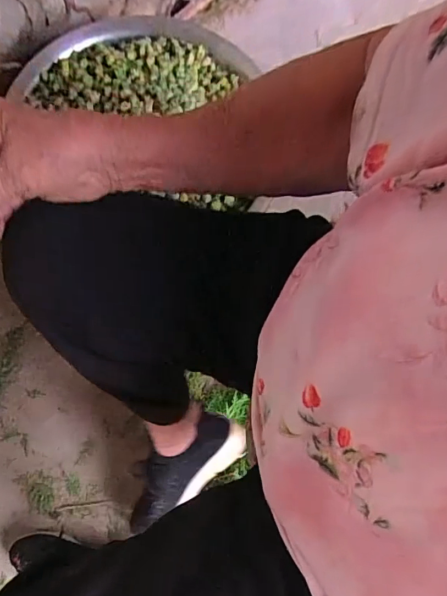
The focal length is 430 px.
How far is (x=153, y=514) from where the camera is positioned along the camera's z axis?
0.570 metres

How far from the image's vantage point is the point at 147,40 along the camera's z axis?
823 mm

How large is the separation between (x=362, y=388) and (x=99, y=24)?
827 mm

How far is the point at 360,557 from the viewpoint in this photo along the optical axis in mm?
224

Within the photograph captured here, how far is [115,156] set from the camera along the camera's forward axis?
31.7 cm

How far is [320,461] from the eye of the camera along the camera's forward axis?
261mm

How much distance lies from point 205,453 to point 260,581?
1.124ft

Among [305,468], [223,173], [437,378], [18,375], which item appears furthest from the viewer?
[18,375]

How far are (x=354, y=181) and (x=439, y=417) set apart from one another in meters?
0.165

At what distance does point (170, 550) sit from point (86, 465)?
0.442 metres

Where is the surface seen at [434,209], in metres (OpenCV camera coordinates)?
(0.102, -0.037, 0.245)

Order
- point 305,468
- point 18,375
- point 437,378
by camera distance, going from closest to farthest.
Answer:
point 437,378 → point 305,468 → point 18,375

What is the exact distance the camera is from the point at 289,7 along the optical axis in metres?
1.074

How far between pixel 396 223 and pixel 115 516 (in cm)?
61.6

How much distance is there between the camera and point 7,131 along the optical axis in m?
0.300

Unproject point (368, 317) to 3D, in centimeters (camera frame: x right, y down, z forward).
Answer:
(7.2, 1.4, 23.0)

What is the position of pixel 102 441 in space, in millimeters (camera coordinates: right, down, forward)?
(-211, 255, 692)

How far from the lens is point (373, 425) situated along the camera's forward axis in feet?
0.760

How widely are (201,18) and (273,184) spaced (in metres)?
0.843

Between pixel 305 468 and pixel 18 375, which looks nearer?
pixel 305 468

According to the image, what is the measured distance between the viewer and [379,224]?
268mm
